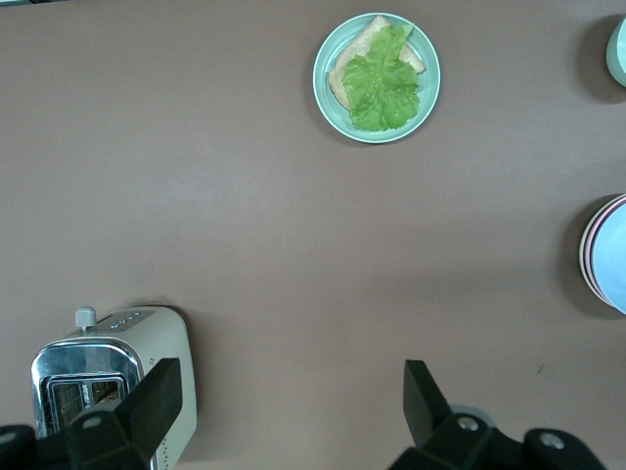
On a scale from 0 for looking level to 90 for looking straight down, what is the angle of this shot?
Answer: 85 deg.
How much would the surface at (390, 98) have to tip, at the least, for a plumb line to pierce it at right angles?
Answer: 13 deg.
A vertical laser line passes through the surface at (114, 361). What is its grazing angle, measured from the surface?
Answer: 86 deg.
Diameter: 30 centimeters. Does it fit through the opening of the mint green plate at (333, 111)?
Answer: No.
